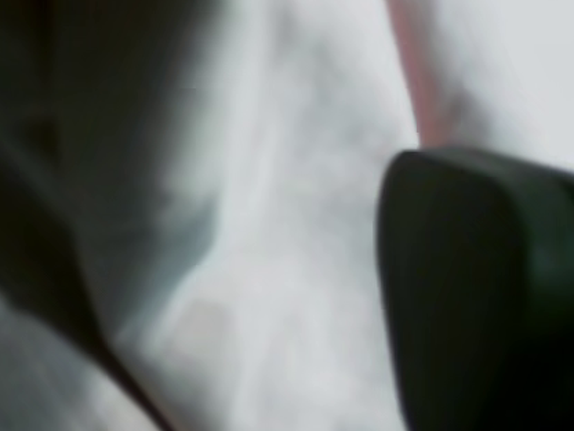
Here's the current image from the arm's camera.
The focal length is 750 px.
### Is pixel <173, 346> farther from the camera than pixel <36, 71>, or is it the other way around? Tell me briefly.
Pixel <173, 346>, it's more distant.

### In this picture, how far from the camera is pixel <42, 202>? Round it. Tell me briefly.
Roughly 6 in from the viewpoint.

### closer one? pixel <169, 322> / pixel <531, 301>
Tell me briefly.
That's pixel <531, 301>.

